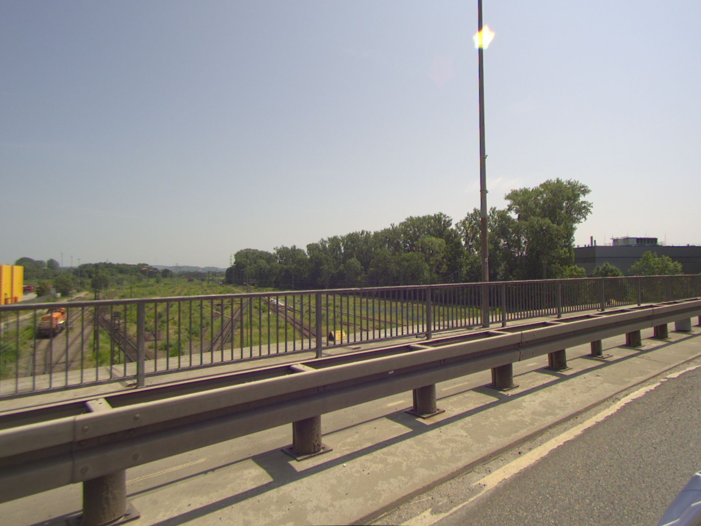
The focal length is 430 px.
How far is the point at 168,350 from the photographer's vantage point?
58507 mm

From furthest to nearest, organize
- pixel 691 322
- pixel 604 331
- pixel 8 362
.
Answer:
pixel 8 362 → pixel 691 322 → pixel 604 331

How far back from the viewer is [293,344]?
56699 millimetres

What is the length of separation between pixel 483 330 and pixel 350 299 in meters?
3.49

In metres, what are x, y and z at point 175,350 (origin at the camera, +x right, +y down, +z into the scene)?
(-21.45, 10.25, 53.86)

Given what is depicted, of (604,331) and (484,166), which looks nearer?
(604,331)

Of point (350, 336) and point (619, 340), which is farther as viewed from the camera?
point (350, 336)

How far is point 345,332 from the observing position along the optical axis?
68.8m

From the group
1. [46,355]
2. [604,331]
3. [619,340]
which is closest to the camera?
[604,331]

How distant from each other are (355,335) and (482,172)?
6227cm

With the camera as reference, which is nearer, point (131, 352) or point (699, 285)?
point (699, 285)

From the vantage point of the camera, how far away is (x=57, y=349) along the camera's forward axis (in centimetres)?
6183

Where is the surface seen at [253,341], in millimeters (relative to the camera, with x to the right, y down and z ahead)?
(-13046, 10236, 59284)

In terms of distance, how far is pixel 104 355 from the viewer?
173ft

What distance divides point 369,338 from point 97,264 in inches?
1478

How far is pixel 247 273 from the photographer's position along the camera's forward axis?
1991 inches

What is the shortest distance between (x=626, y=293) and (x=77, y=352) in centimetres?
6467

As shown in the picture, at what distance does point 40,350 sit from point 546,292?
229ft

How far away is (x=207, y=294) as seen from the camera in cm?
549

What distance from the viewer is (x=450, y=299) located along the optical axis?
334 inches

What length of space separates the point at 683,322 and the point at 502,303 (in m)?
3.65

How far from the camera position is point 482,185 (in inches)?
382

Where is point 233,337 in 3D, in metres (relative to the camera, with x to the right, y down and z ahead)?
(-17.77, 10.83, 66.51)
